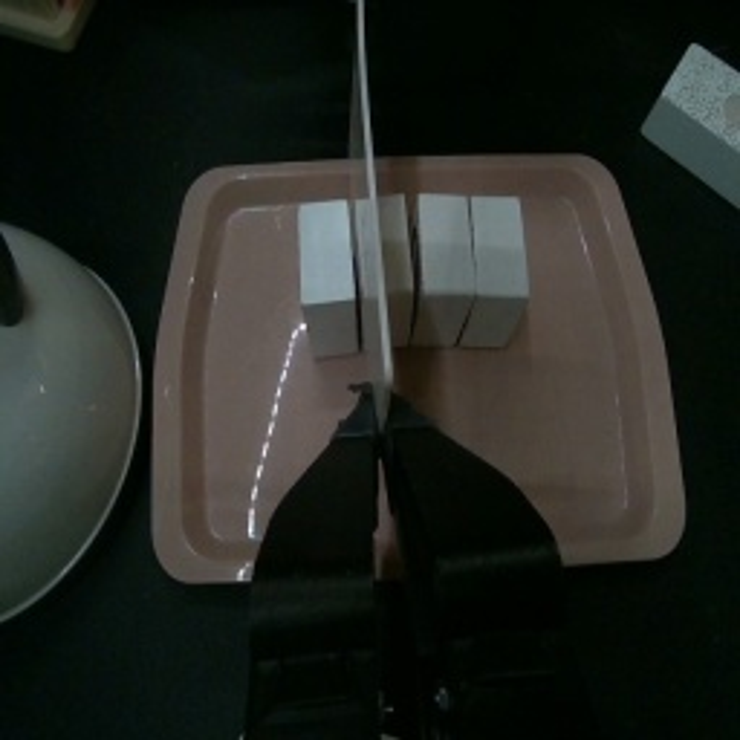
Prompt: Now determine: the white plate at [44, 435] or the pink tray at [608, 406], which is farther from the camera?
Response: Comparing the pink tray at [608, 406] and the white plate at [44, 435], the more distant object is the pink tray.

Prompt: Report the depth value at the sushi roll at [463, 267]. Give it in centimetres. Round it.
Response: Along the camera's viewing axis, the sushi roll at [463, 267] is 17 centimetres out.

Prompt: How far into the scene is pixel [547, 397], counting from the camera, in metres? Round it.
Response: Pixel [547, 397] sits 0.20 metres from the camera.

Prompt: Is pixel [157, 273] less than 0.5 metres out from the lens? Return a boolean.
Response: true

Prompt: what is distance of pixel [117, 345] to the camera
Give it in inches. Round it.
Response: Pixel [117, 345] appears at a camera distance of 7 inches.

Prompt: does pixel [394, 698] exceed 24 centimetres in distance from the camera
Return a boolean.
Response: false

